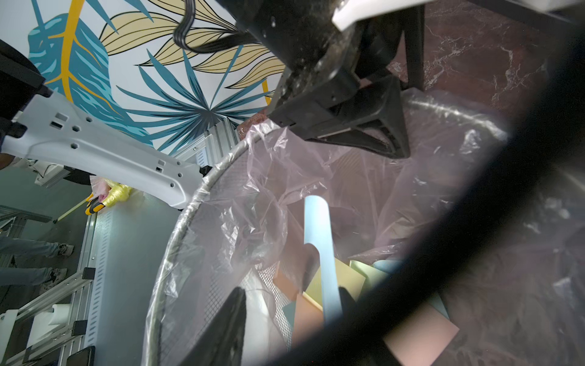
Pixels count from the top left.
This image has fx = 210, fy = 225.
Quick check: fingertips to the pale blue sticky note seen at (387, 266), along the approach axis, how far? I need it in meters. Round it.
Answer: 0.11
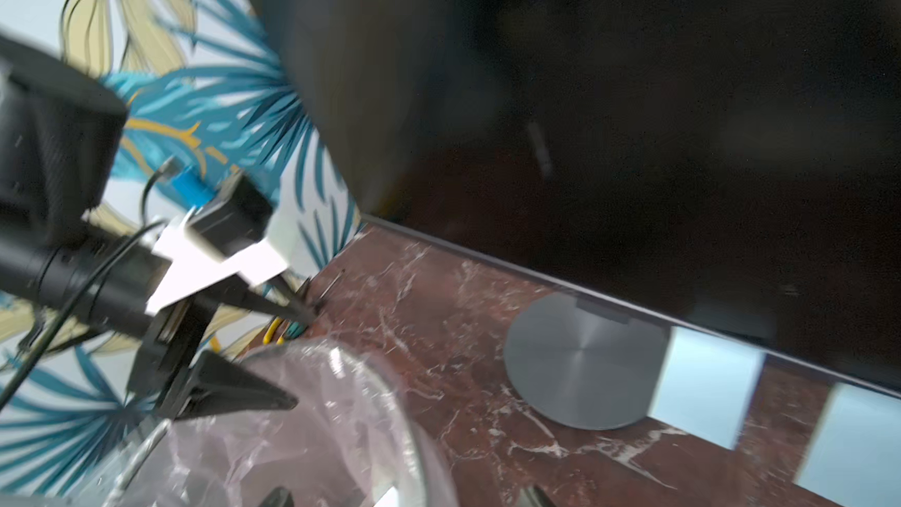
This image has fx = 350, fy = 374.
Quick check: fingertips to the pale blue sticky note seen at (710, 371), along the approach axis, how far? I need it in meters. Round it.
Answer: 0.15
